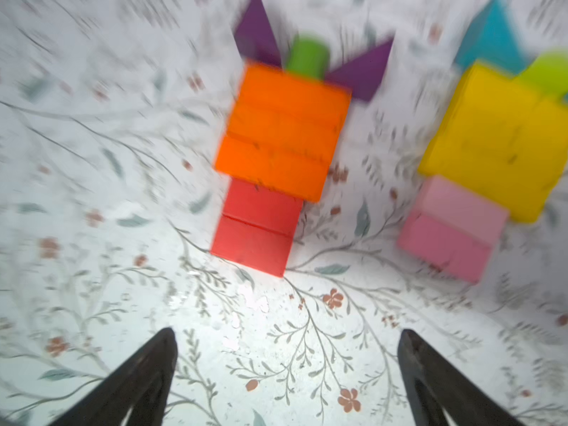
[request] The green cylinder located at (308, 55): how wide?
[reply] 3.3 cm.
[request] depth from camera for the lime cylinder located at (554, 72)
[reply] 17.0 cm.
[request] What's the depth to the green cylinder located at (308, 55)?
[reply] 19.2 cm.
